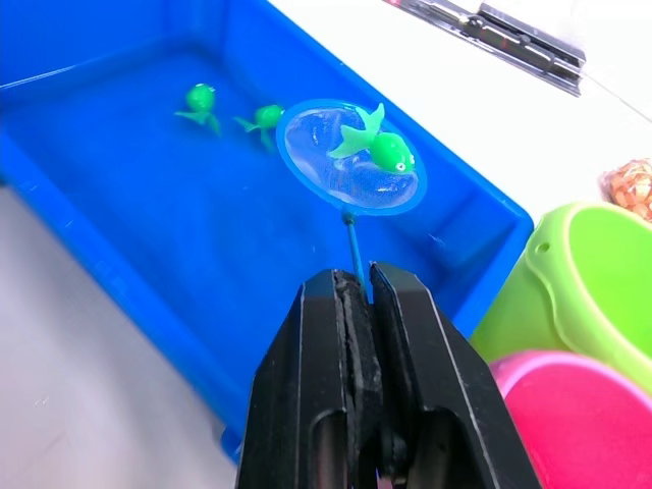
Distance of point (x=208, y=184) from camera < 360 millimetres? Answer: Yep
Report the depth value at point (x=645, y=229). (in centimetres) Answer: Maybe 23.3 centimetres.
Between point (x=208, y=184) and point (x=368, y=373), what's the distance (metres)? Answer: Straight line: 0.210 metres.
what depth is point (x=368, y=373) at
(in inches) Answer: Close to 2.5 inches.
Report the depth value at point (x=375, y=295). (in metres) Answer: Depth: 0.082 metres.
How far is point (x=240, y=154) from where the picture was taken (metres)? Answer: The camera is 0.267 metres from point (x=240, y=154).
